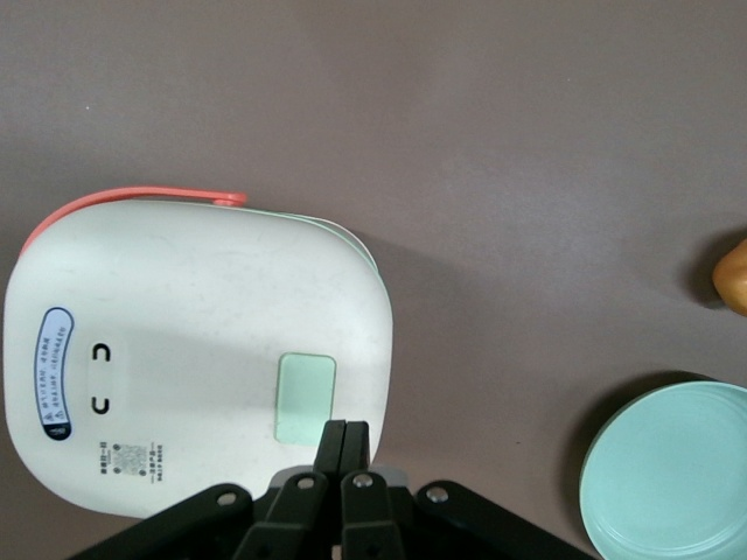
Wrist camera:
(1) the pale green rectangular button, width
(Unit: cm)
Solution: 2.6
(2) I'd like to know which is nearer the camera: the pale green rectangular button or the plate.
Solution: pale green rectangular button
(3) What's the length of the vector from the plate at (675, 468) to the pale green rectangular button at (307, 398) in cm?
Solution: 38.0
